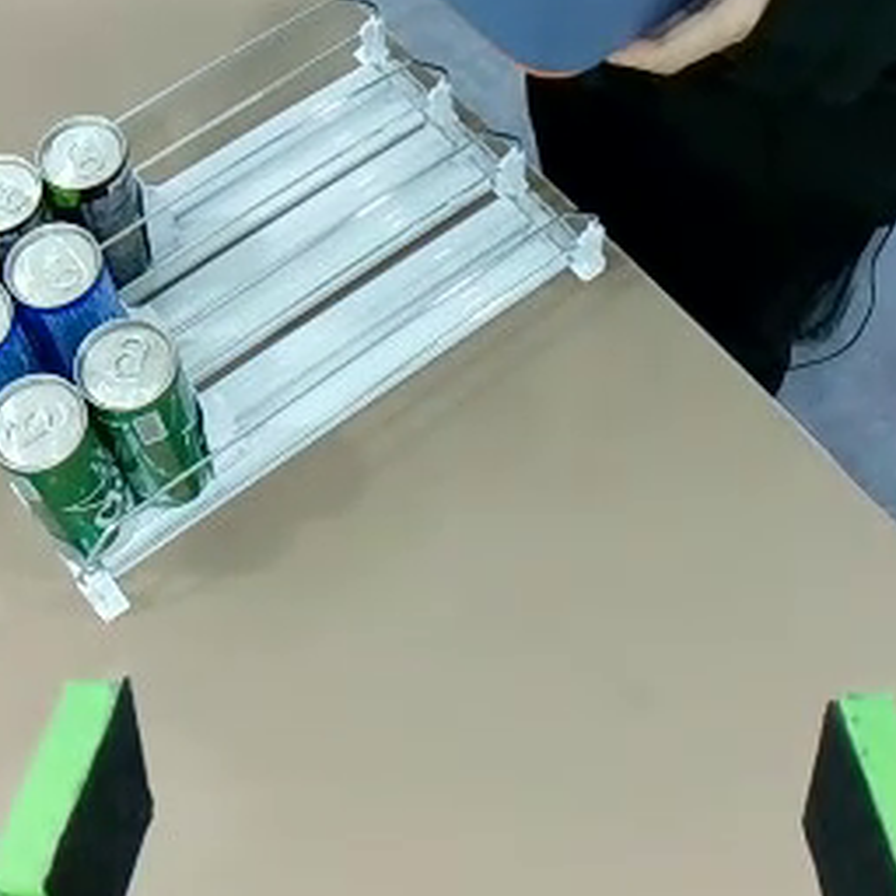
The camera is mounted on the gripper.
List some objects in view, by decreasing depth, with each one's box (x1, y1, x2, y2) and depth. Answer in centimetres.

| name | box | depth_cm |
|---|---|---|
| white wire rack | [74, 0, 606, 620] | 80.8 |
| black soda can | [38, 116, 154, 284] | 68.0 |
| blue soda can | [4, 224, 126, 378] | 62.2 |
| green soda can | [77, 318, 214, 504] | 59.9 |

